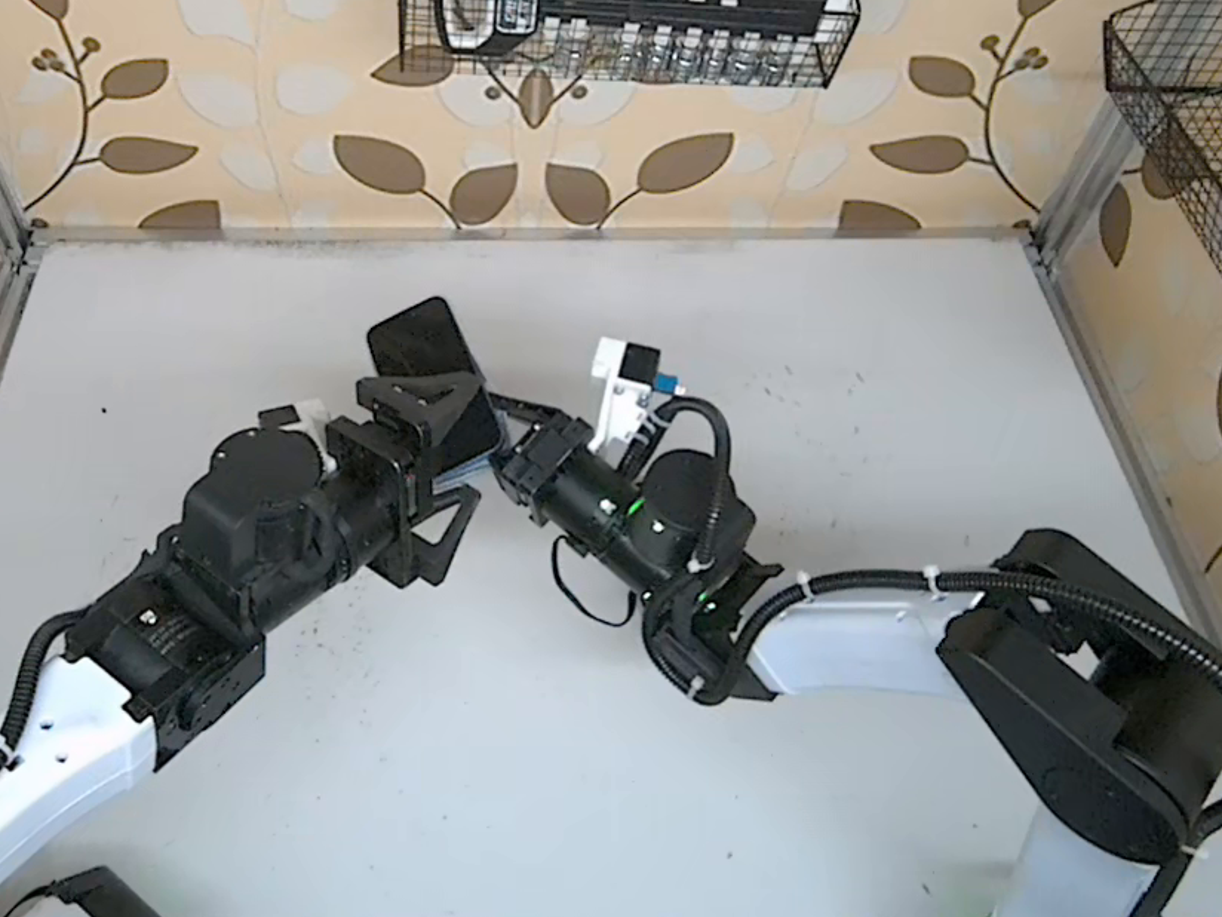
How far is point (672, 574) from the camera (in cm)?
69.6
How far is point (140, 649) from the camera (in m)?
0.550
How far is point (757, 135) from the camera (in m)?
1.164
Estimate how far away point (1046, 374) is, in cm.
110.8
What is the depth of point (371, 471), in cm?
65.4
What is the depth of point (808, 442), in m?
1.066
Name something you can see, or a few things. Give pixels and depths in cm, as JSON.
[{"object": "black tool with white bits", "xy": [657, 6], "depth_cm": 83.9}]
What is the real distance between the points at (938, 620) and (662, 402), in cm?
27.9
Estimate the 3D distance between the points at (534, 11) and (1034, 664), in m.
0.588
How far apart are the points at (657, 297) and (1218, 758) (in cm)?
76.7
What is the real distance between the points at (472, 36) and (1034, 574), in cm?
56.4
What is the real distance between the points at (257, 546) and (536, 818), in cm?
41.6
